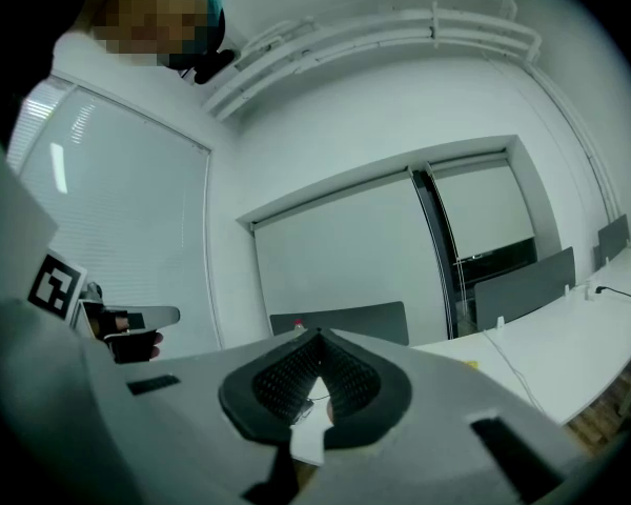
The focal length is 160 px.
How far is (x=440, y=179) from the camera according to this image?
0.81 m

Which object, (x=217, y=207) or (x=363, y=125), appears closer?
(x=363, y=125)

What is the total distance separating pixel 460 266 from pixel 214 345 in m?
1.60

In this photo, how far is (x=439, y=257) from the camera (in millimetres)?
768

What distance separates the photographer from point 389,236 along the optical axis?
88.8 centimetres

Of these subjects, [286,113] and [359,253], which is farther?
[286,113]

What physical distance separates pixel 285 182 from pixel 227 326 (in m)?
1.06

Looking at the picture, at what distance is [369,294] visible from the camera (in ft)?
2.99

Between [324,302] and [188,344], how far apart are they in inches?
34.46

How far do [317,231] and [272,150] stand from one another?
30.58 inches

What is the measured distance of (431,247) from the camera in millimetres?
783

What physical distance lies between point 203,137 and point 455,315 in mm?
2327

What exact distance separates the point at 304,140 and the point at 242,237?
0.91 meters

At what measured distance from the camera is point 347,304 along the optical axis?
3.147 feet

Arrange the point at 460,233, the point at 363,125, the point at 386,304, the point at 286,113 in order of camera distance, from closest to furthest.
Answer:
the point at 386,304
the point at 460,233
the point at 363,125
the point at 286,113

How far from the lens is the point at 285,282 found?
3.793 ft

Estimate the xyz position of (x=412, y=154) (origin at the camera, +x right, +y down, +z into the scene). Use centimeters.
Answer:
(56.3, -57.4, 74.4)

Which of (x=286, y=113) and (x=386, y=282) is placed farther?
(x=286, y=113)

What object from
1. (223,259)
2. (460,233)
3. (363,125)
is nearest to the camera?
(460,233)

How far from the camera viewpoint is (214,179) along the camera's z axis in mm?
1105

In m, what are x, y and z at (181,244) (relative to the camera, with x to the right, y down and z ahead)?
(-0.836, -0.049, 0.820)

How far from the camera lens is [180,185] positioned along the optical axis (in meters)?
0.86

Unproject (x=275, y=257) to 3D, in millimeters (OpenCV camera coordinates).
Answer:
(-315, 37, 1212)
